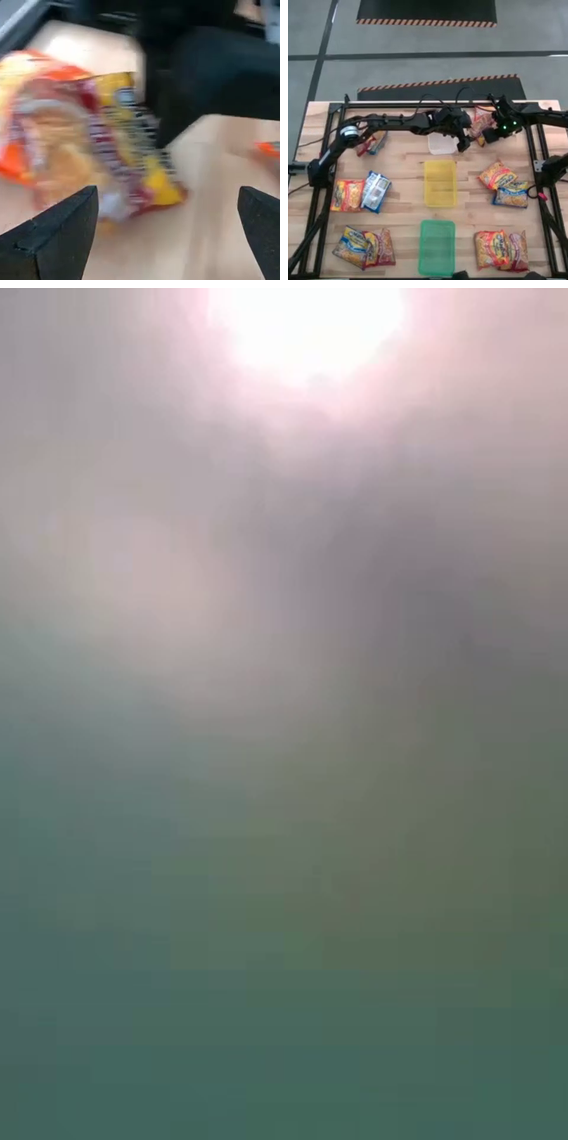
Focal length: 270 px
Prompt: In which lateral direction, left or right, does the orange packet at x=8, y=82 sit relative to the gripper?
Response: left

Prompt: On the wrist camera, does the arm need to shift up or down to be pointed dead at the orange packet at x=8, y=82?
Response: up

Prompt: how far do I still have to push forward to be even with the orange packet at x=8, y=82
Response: 12.6cm

